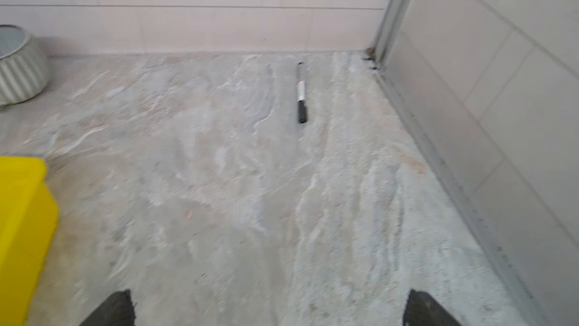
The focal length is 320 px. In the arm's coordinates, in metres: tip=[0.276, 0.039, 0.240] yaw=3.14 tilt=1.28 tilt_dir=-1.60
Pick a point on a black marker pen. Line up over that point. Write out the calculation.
Black marker pen: at (301, 93)
Spot straight below the gripper: below the picture
Error right in the picture ≈ 0.071 m
Error up in the picture ≈ 0.362 m
Picture right, in the arm's axes = (cos(yaw), sin(yaw)) = (cos(3.14), sin(3.14)) = (-1.000, 0.002)
Picture up, in the arm's axes = (-sin(yaw), cos(yaw)) = (-0.002, -1.000)
Move = error right × picture right + error up × picture up = 0.071 × (-1.000, 0.002) + 0.362 × (-0.002, -1.000) = (-0.072, -0.362) m
Target = tip + move = (0.276, 0.039) + (-0.072, -0.362) = (0.204, -0.323) m
Length of the move = √((-0.072)² + (-0.362)²) = 0.369 m
Lined up before the move (within 0.02 m)? 0.369 ≥ 0.02, so no
